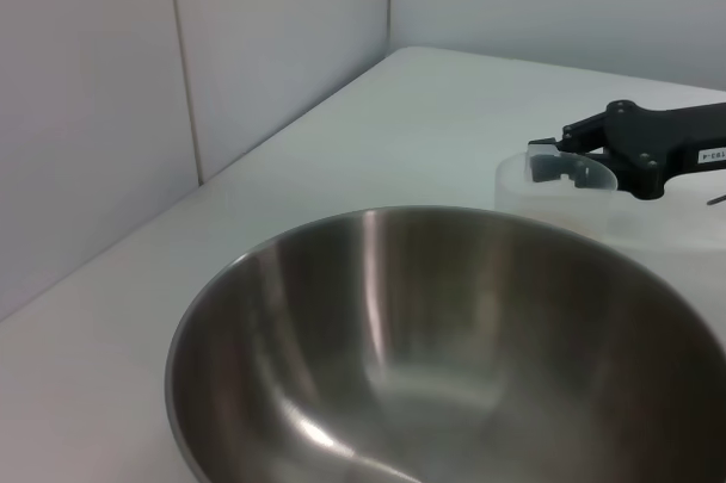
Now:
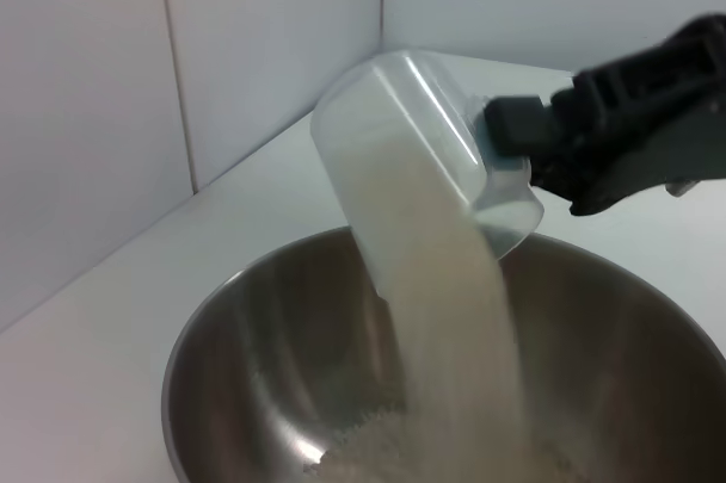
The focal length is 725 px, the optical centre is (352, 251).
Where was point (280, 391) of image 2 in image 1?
[283, 373]
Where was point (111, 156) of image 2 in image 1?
[120, 146]
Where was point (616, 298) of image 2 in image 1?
[614, 283]
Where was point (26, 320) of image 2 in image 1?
[36, 305]
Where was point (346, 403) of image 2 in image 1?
[349, 386]
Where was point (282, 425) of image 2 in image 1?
[286, 405]
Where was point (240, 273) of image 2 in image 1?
[244, 256]
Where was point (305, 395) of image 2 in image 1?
[308, 377]
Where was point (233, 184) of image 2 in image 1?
[240, 175]
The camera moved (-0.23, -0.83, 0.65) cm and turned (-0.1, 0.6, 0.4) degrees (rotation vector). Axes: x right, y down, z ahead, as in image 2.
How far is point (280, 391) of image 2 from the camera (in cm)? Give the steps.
In image 1: (283, 373)
Lens distortion: small
Corrected for the turn = (283, 373) rotated by (0.1, -0.6, -0.4) degrees = (276, 372)
Disparity in y = 372 - 391 = -19 px
Pixels from centre = 372 - 251 = 121 px
Depth = (focal length · move down - pixels from centre · move ahead) / disparity = (725 · (-0.83) - 121 · 0.65) / (-19) = (-601.75 - 78.65) / (-19) = -680.4 / (-19) = 35.8 cm
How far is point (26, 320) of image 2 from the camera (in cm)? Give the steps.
In image 1: (36, 305)
Lens distortion: small
Corrected for the turn = (36, 305) rotated by (0.1, -0.6, -0.4) degrees = (27, 306)
Disparity in y = 306 - 320 = -14 px
Pixels from centre = 306 - 251 = 55 px
Depth = (focal length · move down - pixels from centre · move ahead) / disparity = (725 · (-0.83) - 55 · 0.65) / (-14) = (-601.75 - 35.75) / (-14) = -637.5 / (-14) = 45.5 cm
